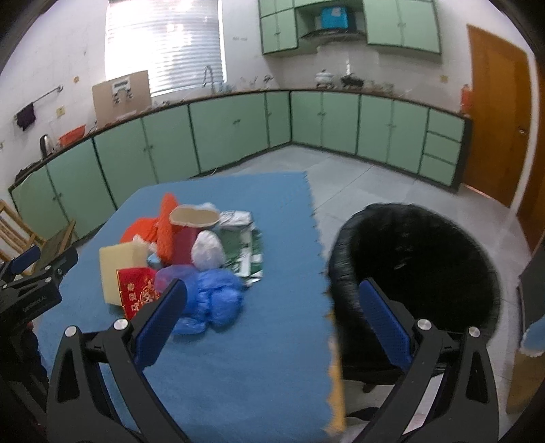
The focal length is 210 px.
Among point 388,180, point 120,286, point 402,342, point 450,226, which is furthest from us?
point 388,180

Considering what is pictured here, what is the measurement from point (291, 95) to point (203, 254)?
250.3 centimetres

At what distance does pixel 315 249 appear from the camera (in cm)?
32.8

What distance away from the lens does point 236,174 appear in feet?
6.170

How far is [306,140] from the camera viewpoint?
2.385 meters

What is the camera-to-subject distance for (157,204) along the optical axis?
19.70 inches

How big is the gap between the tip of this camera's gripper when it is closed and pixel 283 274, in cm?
16.9

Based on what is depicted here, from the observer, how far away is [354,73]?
5.787 ft

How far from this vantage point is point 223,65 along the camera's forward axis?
189.6 cm

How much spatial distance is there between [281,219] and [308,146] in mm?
2310

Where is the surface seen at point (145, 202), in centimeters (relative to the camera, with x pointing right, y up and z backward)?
(-36.7, 6.0, -51.6)

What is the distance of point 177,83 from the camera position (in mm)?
1642

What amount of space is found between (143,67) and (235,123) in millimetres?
1172

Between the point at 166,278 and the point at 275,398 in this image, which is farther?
the point at 166,278

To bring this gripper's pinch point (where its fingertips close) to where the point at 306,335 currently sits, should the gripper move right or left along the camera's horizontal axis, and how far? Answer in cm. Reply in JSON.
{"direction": "right", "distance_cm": 3.5}

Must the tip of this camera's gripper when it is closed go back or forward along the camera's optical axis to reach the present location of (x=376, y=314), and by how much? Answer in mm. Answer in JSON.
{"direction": "back", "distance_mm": 43}

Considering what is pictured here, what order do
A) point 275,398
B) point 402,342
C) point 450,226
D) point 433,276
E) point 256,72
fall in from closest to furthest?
point 402,342 < point 275,398 < point 450,226 < point 433,276 < point 256,72

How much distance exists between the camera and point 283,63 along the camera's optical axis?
2434mm

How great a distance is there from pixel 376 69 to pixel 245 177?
2343 millimetres

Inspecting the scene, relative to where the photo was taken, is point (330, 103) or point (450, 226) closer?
point (450, 226)

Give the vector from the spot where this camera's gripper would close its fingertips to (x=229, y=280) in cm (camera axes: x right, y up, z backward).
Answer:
(-5.5, -3.2, -11.2)

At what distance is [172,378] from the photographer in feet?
0.543

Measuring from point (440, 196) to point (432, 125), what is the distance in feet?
2.090

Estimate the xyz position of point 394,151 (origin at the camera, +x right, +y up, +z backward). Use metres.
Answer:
(1.170, 0.700, -1.699)

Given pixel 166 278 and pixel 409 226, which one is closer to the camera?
pixel 166 278

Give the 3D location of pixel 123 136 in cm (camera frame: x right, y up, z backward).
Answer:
(-112.2, 64.5, -116.0)

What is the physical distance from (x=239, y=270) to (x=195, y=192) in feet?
1.073
